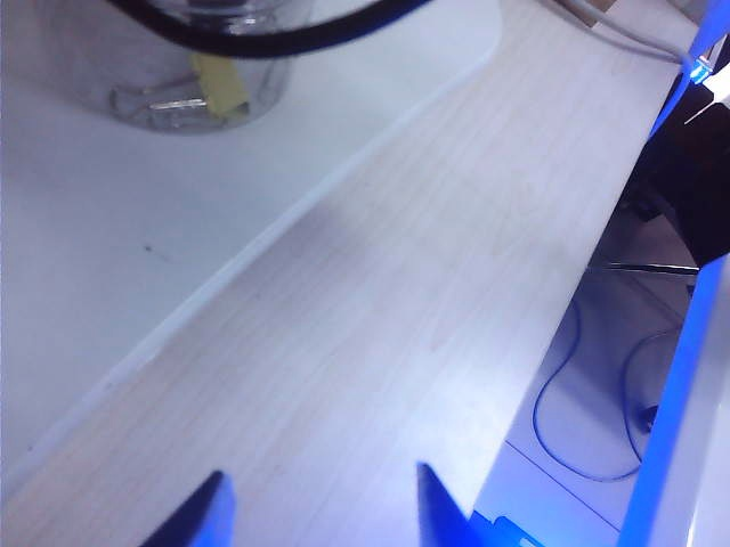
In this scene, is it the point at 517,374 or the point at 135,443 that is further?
the point at 517,374

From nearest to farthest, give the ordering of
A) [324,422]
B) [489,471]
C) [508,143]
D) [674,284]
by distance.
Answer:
[324,422] < [489,471] < [508,143] < [674,284]

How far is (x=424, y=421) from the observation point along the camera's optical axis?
256 millimetres

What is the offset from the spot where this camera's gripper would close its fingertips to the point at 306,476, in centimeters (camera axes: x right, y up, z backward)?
(-2.1, -5.1, -13.2)

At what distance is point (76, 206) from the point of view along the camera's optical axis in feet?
0.583

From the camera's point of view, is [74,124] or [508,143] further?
[508,143]

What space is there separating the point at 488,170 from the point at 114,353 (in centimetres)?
24.8

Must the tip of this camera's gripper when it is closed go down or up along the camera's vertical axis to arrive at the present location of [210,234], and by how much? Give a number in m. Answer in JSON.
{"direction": "up", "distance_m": 0.053}

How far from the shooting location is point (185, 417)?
0.219 metres

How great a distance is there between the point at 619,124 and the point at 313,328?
0.980 ft

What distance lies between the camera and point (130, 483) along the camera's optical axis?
20.4 cm

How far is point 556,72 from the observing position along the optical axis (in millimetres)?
396

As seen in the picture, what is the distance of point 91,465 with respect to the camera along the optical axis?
0.201 metres

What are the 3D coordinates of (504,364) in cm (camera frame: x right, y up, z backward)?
(7.1, -4.9, -28.5)

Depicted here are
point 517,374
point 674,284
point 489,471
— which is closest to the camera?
point 489,471

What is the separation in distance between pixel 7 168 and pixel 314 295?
0.442 ft

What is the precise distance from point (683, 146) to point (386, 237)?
1252 millimetres

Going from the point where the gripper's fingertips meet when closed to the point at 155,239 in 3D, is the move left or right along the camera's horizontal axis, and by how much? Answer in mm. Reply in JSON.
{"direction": "left", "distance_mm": 68}

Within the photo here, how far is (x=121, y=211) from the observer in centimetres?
18.2

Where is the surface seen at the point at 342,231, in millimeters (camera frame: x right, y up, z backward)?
(-17, 23, -279)

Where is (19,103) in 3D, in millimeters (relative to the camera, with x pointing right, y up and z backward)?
(-126, 61, -184)

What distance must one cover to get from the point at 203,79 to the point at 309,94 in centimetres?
4.6

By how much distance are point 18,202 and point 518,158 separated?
0.282 m

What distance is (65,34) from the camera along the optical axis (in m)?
0.199

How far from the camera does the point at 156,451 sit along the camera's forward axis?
0.692 feet

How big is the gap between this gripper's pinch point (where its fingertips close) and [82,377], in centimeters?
10.4

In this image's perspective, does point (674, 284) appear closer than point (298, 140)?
No
